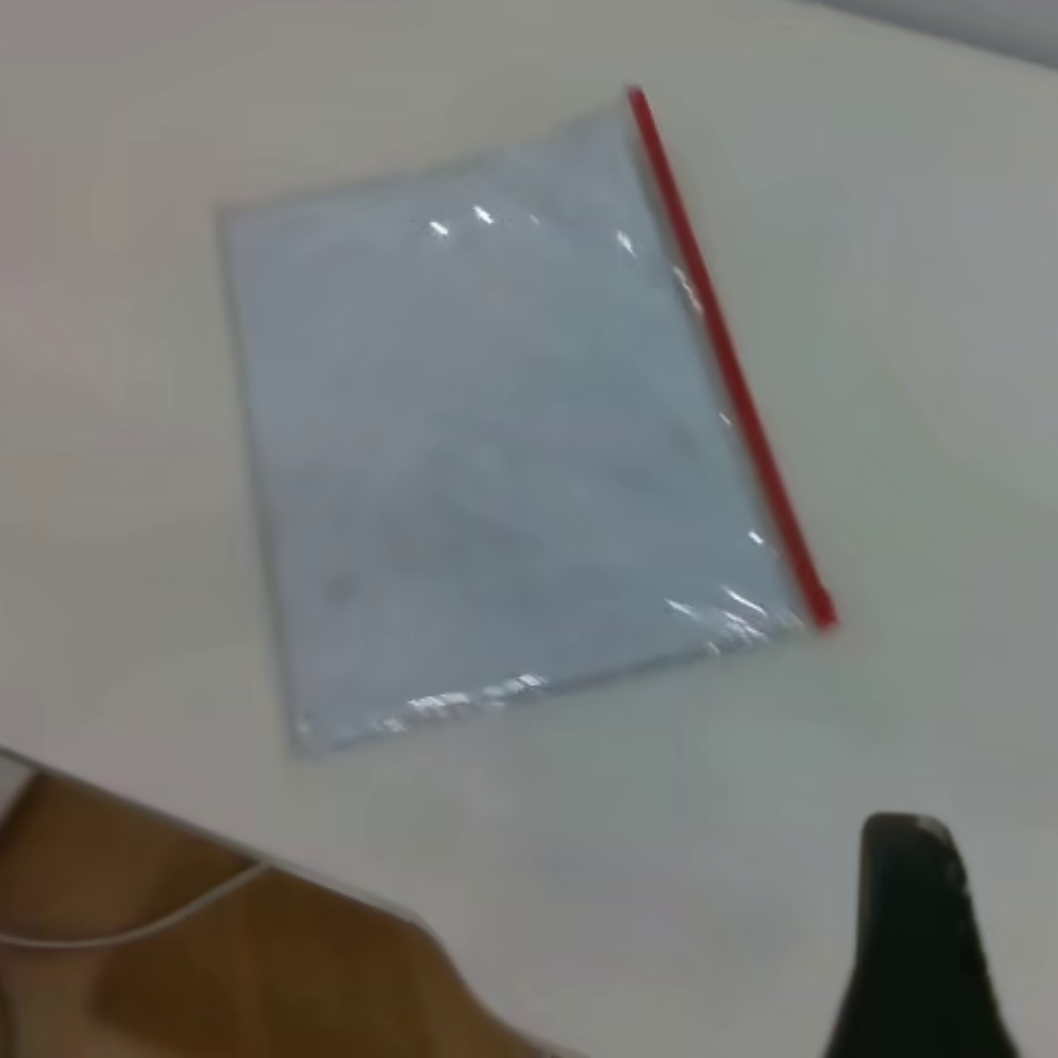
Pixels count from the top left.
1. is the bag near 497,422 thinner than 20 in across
Yep
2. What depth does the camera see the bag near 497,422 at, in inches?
I'd say 25.6 in.
